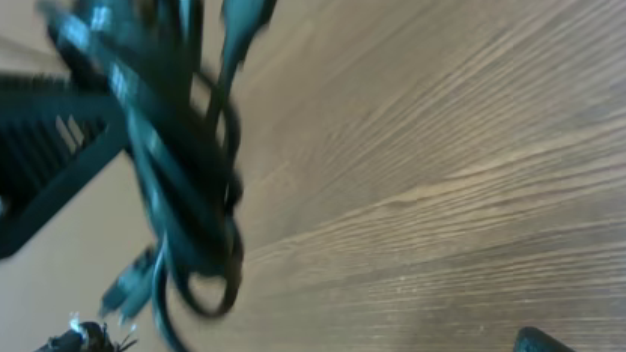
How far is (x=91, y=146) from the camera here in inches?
7.08

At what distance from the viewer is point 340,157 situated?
597 millimetres

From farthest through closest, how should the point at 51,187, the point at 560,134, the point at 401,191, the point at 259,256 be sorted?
1. the point at 259,256
2. the point at 401,191
3. the point at 560,134
4. the point at 51,187

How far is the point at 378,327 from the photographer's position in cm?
45.9

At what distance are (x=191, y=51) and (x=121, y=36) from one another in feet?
0.058

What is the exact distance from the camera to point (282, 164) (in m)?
0.726

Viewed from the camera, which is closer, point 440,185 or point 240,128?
point 440,185

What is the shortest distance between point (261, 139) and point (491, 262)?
1.688ft

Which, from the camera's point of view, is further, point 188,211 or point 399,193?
point 399,193

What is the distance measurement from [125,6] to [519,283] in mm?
323

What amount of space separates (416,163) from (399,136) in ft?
0.146

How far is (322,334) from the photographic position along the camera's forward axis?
0.530 meters

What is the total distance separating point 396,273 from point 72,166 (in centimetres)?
33.9

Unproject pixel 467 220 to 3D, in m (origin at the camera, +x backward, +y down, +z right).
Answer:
(-0.404, 0.037, 0.128)

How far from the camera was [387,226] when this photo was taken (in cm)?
48.8

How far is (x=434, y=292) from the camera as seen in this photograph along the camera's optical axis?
0.413 m

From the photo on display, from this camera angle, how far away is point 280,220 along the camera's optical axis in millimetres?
682

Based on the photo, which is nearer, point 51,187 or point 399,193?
point 51,187

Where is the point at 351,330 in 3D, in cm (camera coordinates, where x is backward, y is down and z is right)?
(-49.2, 15.5, 3.9)

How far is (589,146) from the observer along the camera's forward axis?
1.089ft

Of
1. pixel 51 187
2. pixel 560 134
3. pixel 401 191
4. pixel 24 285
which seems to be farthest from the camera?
pixel 24 285

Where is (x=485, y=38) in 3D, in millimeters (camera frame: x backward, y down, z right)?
(-444, -126, 158)

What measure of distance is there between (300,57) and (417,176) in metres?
0.380
